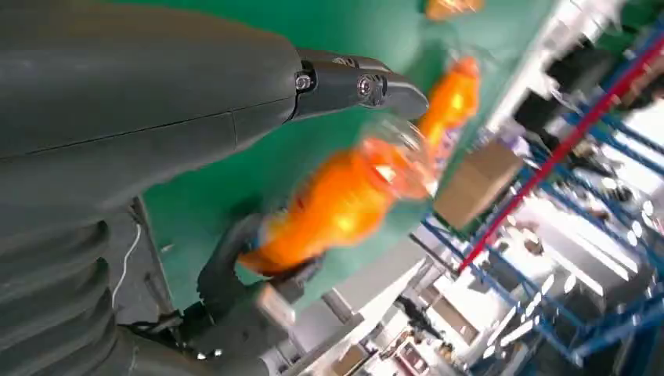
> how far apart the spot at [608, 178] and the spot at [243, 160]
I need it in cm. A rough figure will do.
approximately 353 centimetres
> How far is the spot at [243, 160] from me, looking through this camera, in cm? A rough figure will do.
approximately 36 centimetres
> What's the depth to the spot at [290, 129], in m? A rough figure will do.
approximately 0.38 metres
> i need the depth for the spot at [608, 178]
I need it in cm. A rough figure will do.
approximately 289 centimetres
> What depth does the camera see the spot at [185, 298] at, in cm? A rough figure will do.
approximately 47 centimetres
